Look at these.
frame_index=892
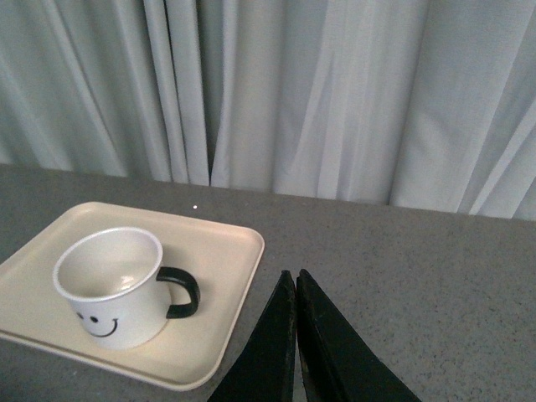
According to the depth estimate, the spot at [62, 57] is 50.0 cm from the camera.
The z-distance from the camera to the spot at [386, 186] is 54.4 cm.
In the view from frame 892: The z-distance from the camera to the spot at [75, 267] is 32.2 cm.
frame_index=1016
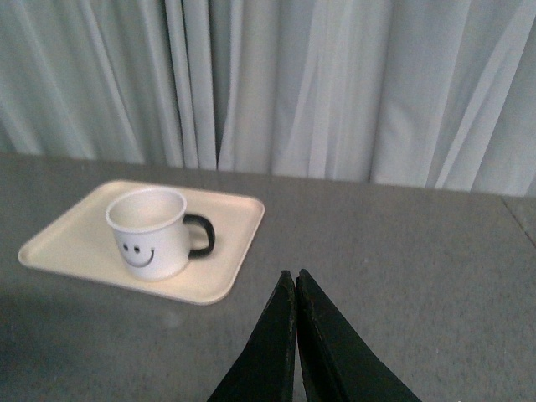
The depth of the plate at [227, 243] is 49.0 cm.
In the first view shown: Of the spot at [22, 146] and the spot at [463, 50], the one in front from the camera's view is the spot at [463, 50].
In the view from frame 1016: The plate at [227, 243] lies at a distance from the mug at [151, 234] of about 13.7 cm.
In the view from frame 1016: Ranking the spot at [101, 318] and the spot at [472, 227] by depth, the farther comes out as the spot at [472, 227].
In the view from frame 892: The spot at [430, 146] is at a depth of 45.3 cm.
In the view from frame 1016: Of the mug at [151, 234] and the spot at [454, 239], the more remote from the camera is the spot at [454, 239].
